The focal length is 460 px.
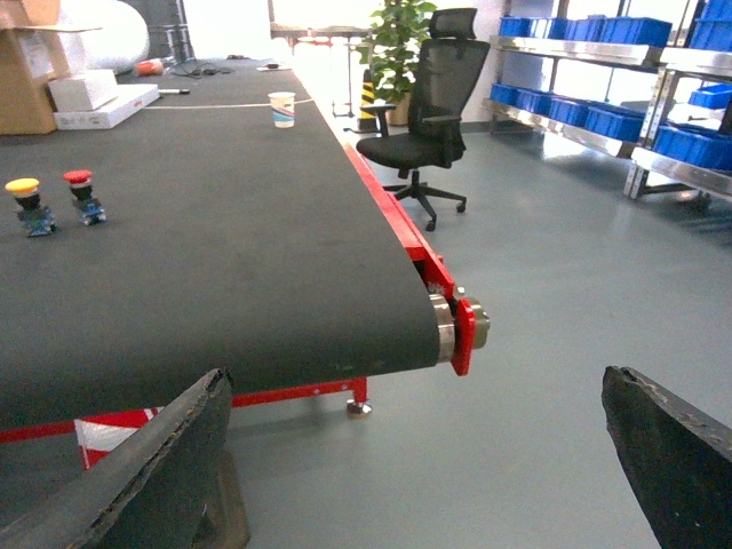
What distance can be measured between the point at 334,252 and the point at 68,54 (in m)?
1.292

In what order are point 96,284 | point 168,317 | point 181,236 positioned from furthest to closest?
point 181,236 → point 96,284 → point 168,317

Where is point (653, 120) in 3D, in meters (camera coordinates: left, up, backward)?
(-1.729, 1.018, -2.815)

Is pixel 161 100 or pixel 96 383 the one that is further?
pixel 161 100

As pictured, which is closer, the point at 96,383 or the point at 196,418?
the point at 196,418

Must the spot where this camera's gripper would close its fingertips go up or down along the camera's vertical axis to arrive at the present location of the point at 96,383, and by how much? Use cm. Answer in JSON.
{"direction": "down", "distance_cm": 7.5}

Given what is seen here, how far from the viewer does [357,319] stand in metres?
0.523

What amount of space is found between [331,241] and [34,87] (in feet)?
3.442

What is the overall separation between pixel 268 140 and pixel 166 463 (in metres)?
1.211

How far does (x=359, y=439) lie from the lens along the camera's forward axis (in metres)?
1.356

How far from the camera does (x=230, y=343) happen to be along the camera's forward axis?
0.487 meters

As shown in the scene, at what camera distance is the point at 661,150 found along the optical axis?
106.99 inches

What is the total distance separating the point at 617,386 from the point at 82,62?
1.850 meters

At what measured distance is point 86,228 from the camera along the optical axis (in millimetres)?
707

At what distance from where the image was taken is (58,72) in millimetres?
1303

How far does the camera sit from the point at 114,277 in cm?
58.3

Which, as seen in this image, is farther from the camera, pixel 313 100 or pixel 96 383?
pixel 313 100

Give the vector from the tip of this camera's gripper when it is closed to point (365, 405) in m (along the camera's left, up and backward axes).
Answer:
(0.032, -0.351, -1.331)

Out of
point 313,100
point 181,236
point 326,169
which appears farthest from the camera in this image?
point 313,100

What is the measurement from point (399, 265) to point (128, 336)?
32.9 cm

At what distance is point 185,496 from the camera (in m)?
0.081

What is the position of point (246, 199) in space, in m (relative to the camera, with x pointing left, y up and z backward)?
(0.226, 0.154, -0.825)

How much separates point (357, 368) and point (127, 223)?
0.466 m

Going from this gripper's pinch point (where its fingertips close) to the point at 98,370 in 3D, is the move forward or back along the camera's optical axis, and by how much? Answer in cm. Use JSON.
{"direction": "forward", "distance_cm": 35.5}

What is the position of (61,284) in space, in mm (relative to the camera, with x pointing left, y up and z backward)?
(385, 2, -568)

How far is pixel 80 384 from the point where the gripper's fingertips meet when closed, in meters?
0.468

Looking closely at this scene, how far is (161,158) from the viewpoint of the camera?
41.01 inches
